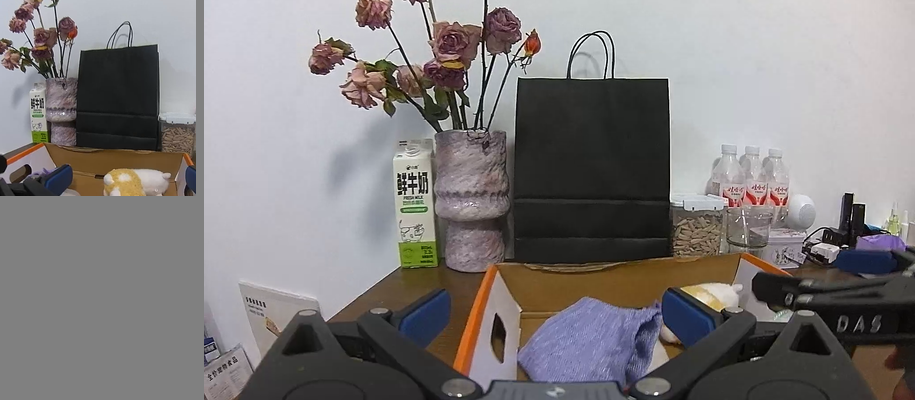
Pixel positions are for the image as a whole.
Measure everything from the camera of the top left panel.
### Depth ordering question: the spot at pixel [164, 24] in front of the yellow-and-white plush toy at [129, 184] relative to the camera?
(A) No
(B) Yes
A

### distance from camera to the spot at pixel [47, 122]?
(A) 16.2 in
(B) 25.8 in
B

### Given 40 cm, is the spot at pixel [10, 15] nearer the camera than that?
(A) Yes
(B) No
B

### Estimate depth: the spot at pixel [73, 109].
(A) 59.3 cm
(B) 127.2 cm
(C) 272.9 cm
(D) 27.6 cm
A

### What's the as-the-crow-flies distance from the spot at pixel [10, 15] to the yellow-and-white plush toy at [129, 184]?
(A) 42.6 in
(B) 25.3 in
A

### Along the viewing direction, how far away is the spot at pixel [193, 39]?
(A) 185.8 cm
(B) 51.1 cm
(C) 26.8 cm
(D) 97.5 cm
B

